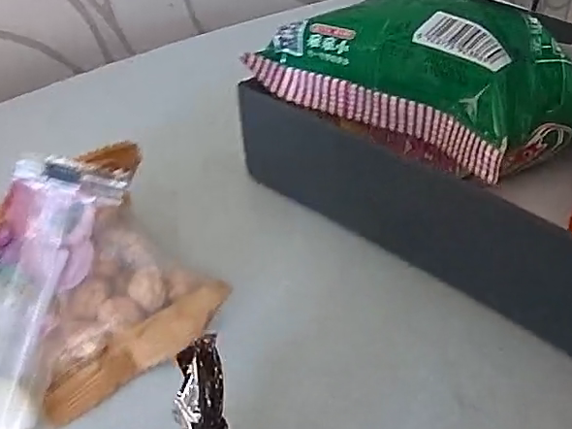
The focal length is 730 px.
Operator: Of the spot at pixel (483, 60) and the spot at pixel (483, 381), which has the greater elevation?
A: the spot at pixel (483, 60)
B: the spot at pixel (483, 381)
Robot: A
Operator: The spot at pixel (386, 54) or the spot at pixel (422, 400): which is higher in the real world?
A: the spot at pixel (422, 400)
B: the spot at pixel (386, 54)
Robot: B
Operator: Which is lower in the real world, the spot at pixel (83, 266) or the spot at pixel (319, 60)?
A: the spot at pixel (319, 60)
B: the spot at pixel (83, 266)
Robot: B
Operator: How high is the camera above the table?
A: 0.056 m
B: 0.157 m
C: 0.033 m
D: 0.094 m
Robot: B
